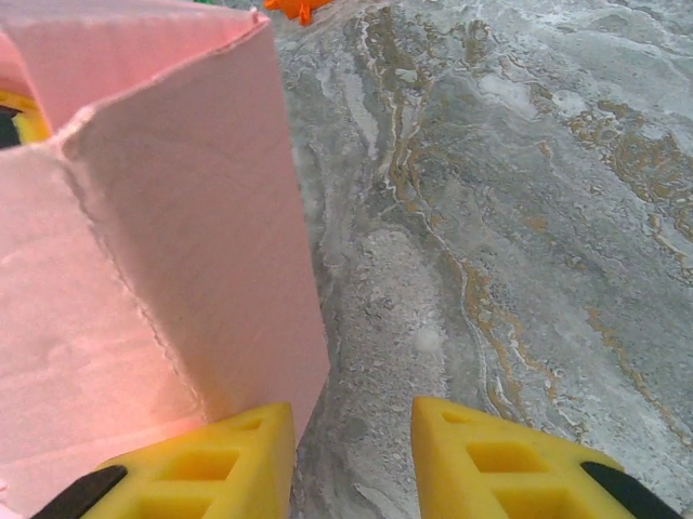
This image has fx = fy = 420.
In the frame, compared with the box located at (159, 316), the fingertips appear lower.
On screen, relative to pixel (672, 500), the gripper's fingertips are higher.
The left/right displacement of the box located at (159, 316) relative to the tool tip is 1.2 in left.
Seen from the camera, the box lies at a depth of 2.6 in.
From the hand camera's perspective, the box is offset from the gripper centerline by 1.4 in up.
